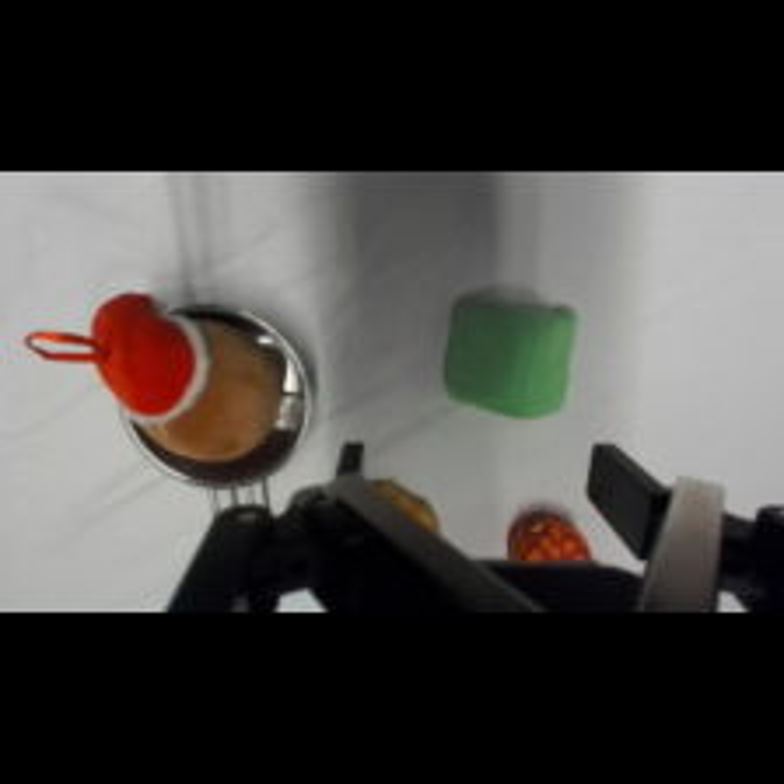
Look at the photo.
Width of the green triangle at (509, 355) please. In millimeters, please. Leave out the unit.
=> 93
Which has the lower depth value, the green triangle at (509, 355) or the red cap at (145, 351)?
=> red cap
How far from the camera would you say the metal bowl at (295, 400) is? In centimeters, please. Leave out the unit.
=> 32.4
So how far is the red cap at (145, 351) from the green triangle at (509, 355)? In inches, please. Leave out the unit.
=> 9.0
